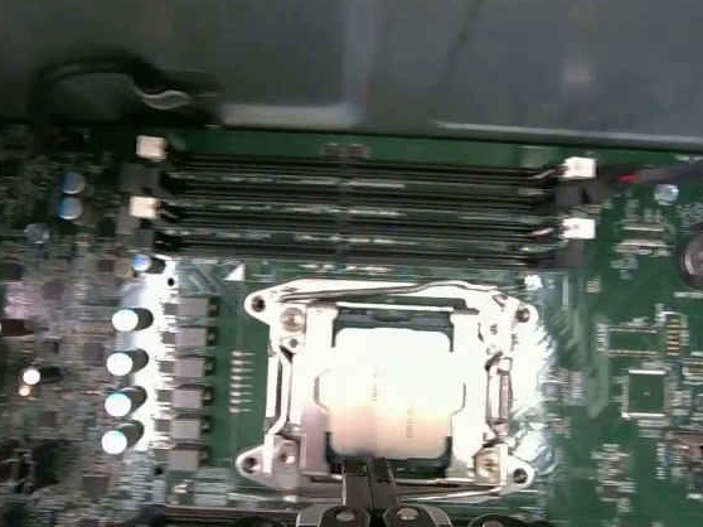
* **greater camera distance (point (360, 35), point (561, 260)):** point (561, 260)
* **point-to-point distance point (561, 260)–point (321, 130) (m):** 0.095
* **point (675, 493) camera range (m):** 0.173
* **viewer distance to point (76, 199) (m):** 0.172
